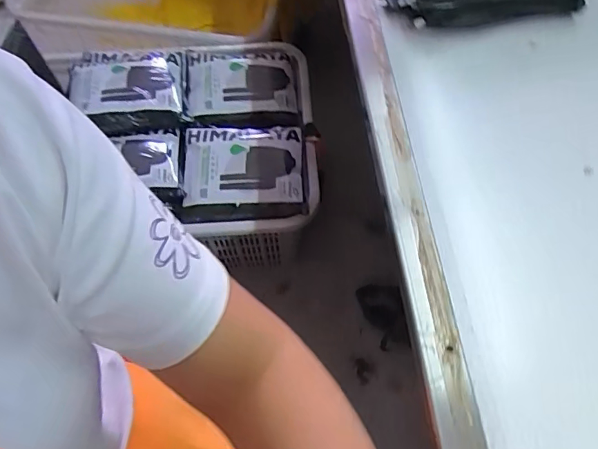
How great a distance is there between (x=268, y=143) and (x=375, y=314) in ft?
1.776

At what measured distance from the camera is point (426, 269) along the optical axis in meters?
0.613

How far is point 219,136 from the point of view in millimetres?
1163

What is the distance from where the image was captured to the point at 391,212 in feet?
2.121

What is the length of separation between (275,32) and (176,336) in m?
1.466

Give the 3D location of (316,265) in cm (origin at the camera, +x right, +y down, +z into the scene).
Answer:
(5.3, 12.3, 145.5)

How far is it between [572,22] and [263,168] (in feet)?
2.158

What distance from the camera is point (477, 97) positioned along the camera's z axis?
2.894 feet

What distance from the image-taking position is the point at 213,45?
129.9 cm

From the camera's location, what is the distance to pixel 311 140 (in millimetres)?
1189

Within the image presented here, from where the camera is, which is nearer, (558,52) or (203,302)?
(203,302)

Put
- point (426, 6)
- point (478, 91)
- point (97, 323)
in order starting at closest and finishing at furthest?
point (97, 323) → point (426, 6) → point (478, 91)

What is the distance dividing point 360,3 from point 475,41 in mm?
202

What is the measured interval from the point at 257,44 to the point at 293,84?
0.583 ft

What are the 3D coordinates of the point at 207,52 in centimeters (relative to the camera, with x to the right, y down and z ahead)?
(-23.8, -44.7, 127.0)

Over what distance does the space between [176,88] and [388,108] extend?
64.3cm

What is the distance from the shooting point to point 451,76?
86.2 cm

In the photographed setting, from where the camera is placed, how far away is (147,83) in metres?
1.184

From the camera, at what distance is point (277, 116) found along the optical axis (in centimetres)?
121.5

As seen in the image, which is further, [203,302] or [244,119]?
[244,119]

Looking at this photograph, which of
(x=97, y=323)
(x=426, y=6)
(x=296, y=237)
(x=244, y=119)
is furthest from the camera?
(x=296, y=237)

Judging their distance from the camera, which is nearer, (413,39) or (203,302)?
(203,302)

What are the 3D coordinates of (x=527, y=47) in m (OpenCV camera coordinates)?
(0.388, -0.301, 0.829)
